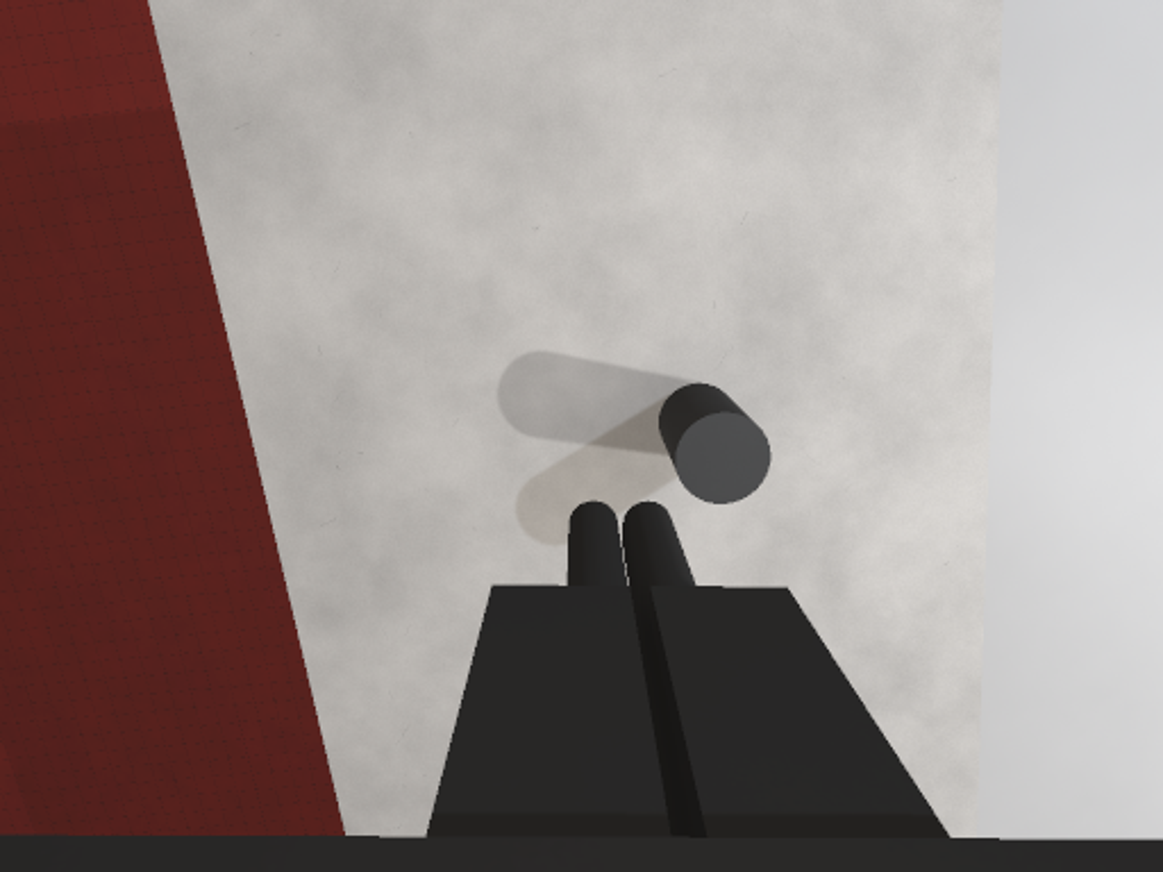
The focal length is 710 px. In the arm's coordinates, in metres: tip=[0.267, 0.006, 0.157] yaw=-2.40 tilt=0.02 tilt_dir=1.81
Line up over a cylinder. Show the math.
Cylinder: at (714, 443)
Where the gripper would land: (601, 396)
Offset right in the image ≈ 0.038 m
Offset up in the image ≈ -0.005 m
Image right, in the arm's axes = (cos(yaw), sin(yaw)) = (cos(-2.40), sin(-2.40)) = (-0.737, -0.675)
Image up, in the arm's axes = (-sin(yaw), cos(yaw)) = (0.675, -0.737)
Move = offset right * image right + offset up * image up = 0.038 * (-0.737, -0.675) + (-0.005) * (0.675, -0.737) = (-0.031, -0.022) m
Target = tip + move = (0.267, 0.006) + (-0.031, -0.022) = (0.236, -0.016) m
Distance to move = sqrt((-0.031)^2 + (-0.022)^2) = 0.038 m
Lined up already (within 0.02 m)? 0.038 >= 0.02, so no
